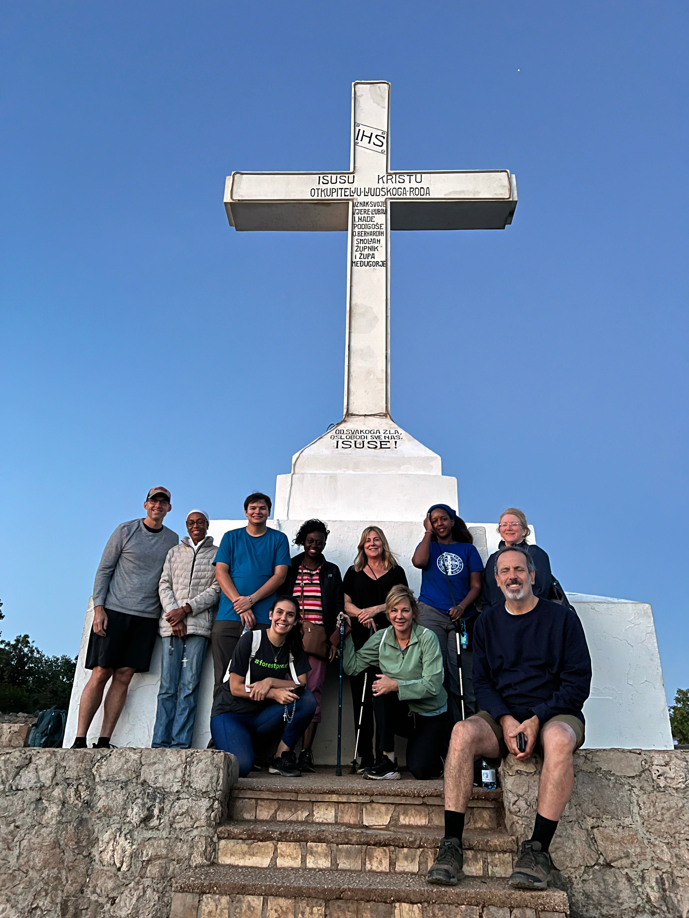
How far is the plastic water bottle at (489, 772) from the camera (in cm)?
369.3
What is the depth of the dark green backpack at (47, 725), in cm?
448.0
